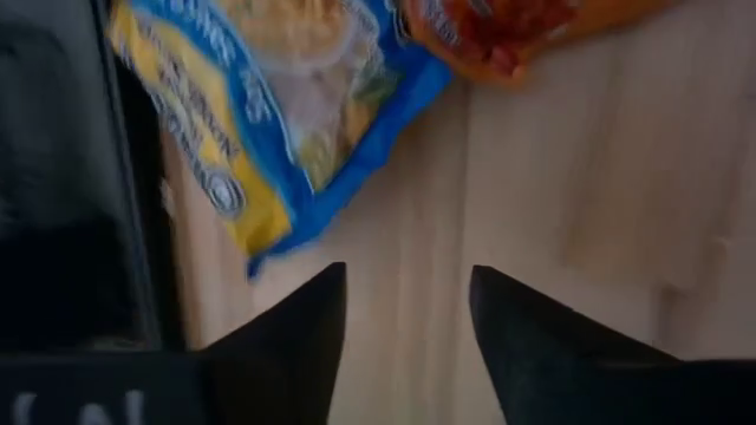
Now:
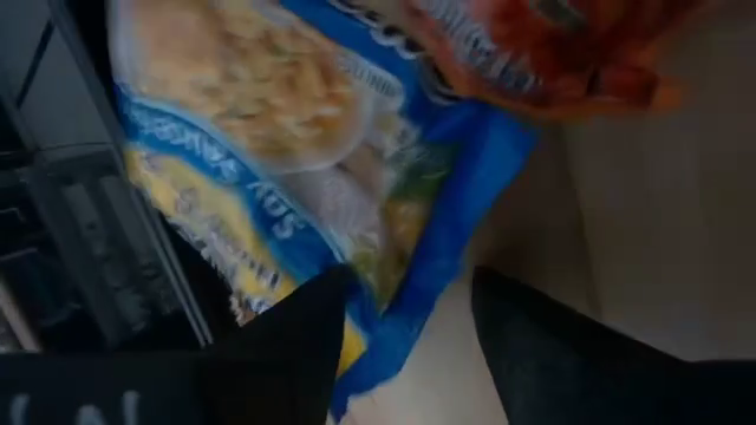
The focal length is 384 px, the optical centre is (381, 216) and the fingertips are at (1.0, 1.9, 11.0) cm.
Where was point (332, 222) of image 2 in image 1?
[295, 118]
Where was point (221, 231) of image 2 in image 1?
[200, 104]
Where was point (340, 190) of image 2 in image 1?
[310, 94]
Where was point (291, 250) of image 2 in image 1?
[254, 133]
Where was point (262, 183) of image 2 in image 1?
[251, 73]
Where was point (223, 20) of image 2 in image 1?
out of view
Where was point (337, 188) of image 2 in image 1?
[308, 92]
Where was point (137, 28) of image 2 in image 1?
out of view
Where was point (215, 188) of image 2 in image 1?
[208, 67]
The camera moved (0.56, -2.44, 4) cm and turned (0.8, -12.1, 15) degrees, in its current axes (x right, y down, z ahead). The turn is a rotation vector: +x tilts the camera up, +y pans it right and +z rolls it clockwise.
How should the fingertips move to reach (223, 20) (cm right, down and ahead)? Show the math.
Match in image 1: out of view, so can't triangulate
Estimated depth ~ 9.1 cm
Right of the camera = (x - centre x) * depth / focal length = (223 - 381) * 9.1 / 384 = -3.7 cm
Down from the camera = (y - centre y) * depth / focal length = (20 - 216) * 9.1 / 384 = -4.6 cm
From the fingertips = (right, down, depth) - fingertips = (-3.7, -4.6, 9.1) - (1.0, 1.9, 11.0) = (-4.7, -6.5, -1.9) cm
Is that point where the fingertips would close? no
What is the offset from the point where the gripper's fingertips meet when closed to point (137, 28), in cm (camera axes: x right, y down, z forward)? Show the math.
Match in image 1: out of view, so can't triangulate
Estimated depth ~ 10.6 cm
Right of the camera = (x - centre x) * depth / focal length = (137 - 381) * 10.6 / 384 = -6.7 cm
Down from the camera = (y - centre y) * depth / focal length = (28 - 216) * 10.6 / 384 = -5.2 cm
From the fingertips = (right, down, depth) - fingertips = (-6.7, -5.2, 10.6) - (1.0, 1.9, 11.0) = (-7.7, -7.1, -0.4) cm
Is that point where the fingertips would close? no
